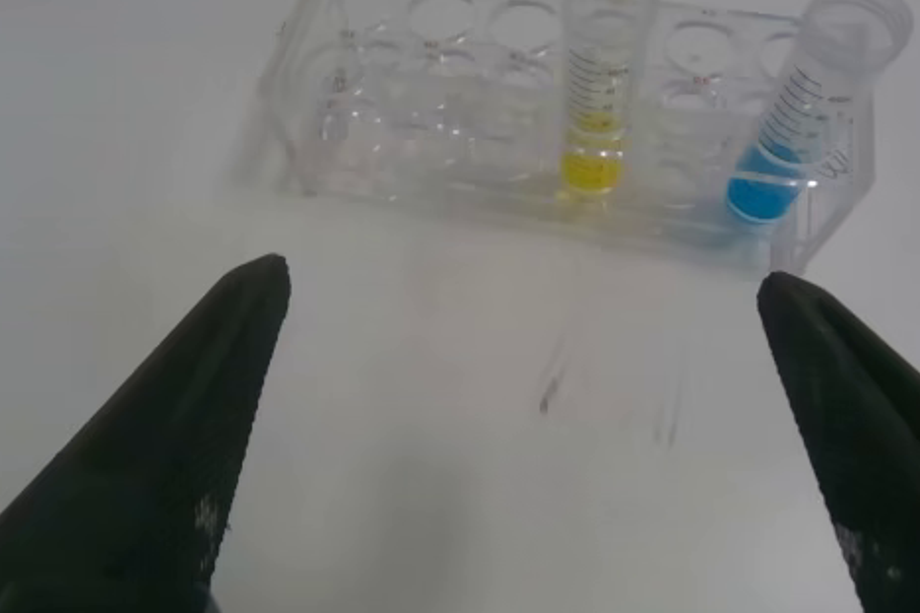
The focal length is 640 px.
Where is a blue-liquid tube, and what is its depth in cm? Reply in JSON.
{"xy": [857, 18], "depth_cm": 19.4}
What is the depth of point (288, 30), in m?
0.378
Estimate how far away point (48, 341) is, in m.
0.306
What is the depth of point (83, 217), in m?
0.334
